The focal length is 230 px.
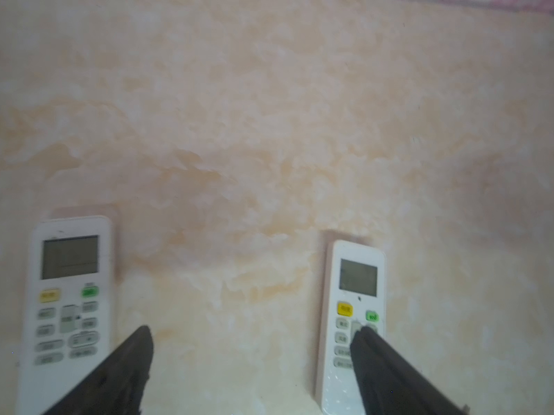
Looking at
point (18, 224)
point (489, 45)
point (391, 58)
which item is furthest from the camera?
point (489, 45)

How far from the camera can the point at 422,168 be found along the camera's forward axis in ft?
0.955

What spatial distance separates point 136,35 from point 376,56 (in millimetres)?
292

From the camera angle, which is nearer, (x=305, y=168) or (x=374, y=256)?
(x=374, y=256)

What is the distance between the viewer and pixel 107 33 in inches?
8.85

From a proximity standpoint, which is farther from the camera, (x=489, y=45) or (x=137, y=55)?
(x=489, y=45)

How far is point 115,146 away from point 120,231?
76 millimetres

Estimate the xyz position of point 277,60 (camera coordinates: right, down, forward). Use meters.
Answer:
(-0.001, -0.162, 0.275)

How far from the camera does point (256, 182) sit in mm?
230

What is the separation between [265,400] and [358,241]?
0.512 ft

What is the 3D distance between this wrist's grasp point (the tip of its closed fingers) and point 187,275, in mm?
119

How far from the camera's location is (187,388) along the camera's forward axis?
173 mm

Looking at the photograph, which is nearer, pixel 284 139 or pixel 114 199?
pixel 114 199

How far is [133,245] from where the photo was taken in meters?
0.186

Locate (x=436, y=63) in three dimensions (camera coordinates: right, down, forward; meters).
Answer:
(0.216, -0.186, 0.346)

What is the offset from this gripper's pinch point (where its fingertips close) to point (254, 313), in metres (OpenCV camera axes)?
(-0.009, 0.035, 0.107)

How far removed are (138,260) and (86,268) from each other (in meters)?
0.036

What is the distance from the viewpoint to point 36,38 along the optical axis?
0.668ft

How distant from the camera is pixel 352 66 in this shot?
303mm

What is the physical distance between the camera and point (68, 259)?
15.8cm

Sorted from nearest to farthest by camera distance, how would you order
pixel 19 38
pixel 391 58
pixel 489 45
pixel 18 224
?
1. pixel 18 224
2. pixel 19 38
3. pixel 391 58
4. pixel 489 45

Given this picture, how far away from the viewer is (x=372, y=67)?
31.2cm

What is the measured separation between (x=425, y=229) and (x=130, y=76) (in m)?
0.345

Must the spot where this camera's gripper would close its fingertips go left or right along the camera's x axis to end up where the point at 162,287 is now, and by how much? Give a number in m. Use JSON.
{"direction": "left", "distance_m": 0.085}

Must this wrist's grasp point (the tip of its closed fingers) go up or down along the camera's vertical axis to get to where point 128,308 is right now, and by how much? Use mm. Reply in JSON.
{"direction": "down", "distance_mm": 25}

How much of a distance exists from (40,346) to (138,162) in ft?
0.477

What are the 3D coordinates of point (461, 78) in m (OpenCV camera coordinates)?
(0.252, -0.166, 0.351)
